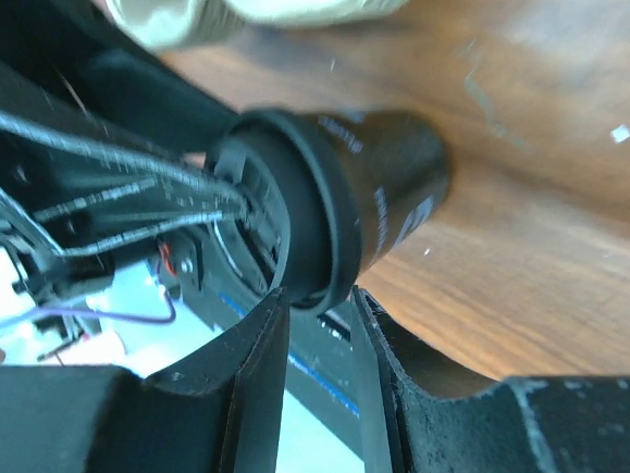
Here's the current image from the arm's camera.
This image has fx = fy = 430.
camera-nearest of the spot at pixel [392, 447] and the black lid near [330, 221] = The spot at pixel [392, 447].
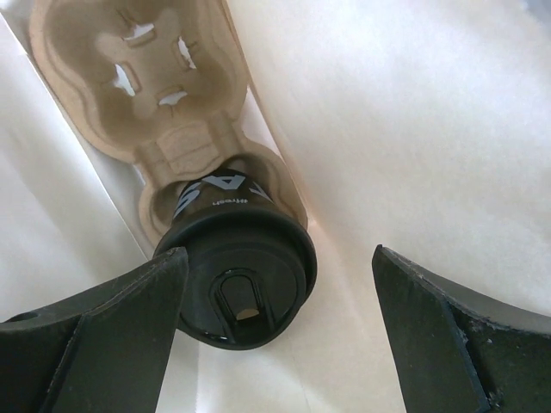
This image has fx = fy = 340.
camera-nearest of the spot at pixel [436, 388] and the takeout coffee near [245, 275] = The spot at pixel [436, 388].
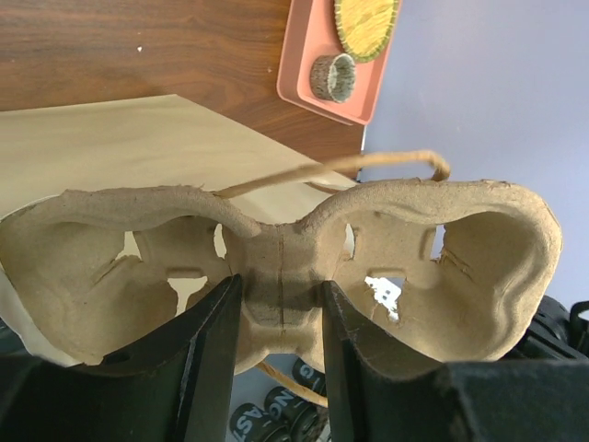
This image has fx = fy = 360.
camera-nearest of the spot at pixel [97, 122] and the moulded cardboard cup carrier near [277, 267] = The moulded cardboard cup carrier near [277, 267].
